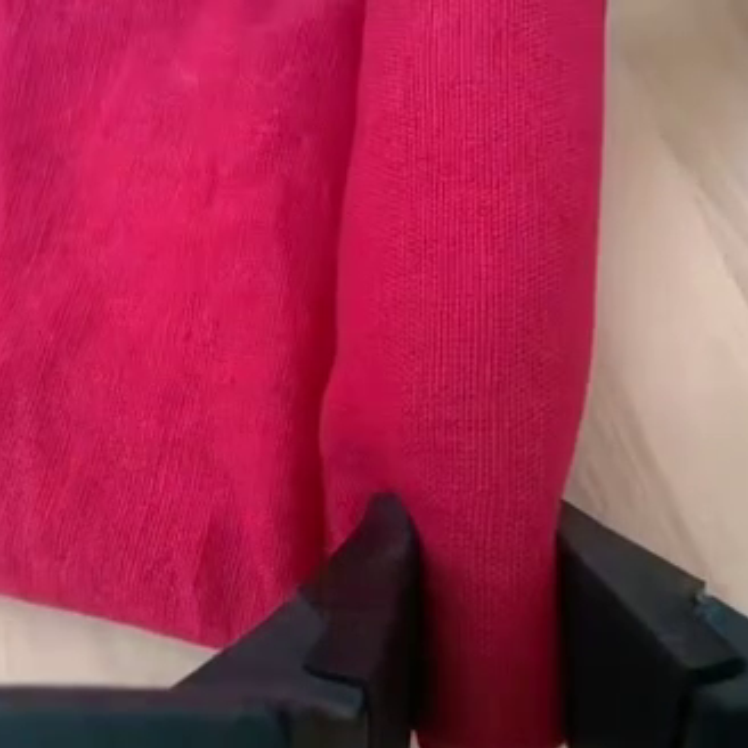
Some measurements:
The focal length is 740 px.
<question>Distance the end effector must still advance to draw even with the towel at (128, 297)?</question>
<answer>Roughly 1.2 inches ahead of the tips.</answer>
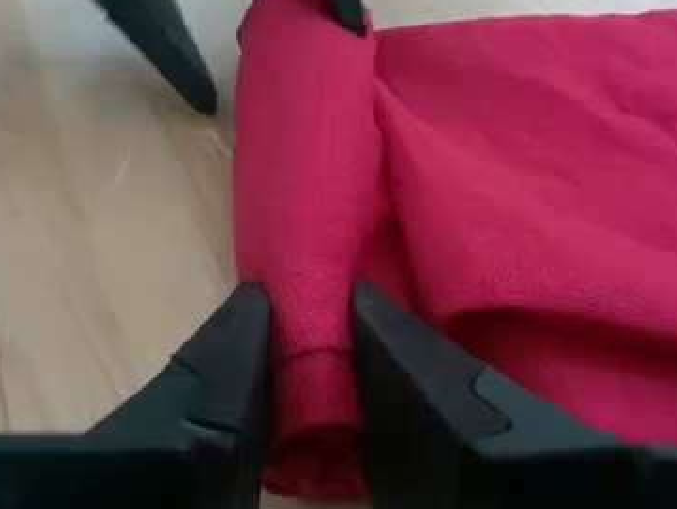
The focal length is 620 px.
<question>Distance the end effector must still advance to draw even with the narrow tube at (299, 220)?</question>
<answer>Roughly 0.4 inches ahead of the tips.</answer>
